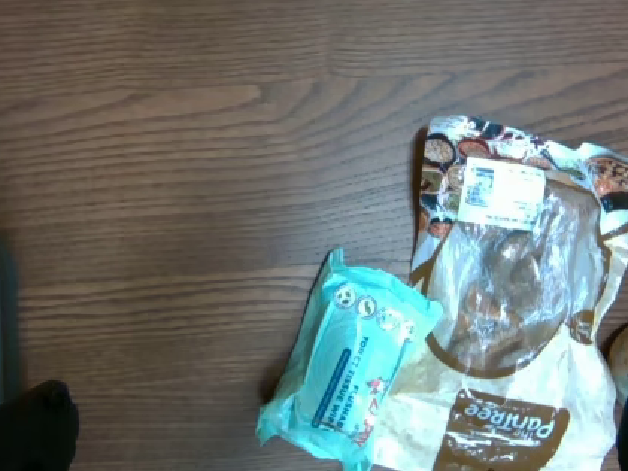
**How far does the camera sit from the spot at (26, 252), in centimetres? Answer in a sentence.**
From the lens, the spot at (26, 252) is about 31.4 centimetres away.

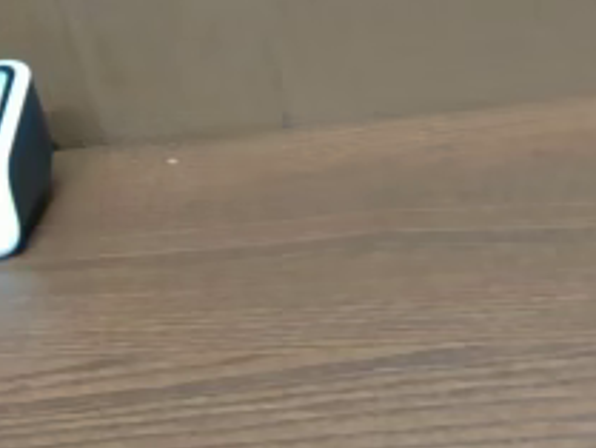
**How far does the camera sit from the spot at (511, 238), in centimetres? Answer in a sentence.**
From the lens, the spot at (511, 238) is about 47.1 centimetres away.

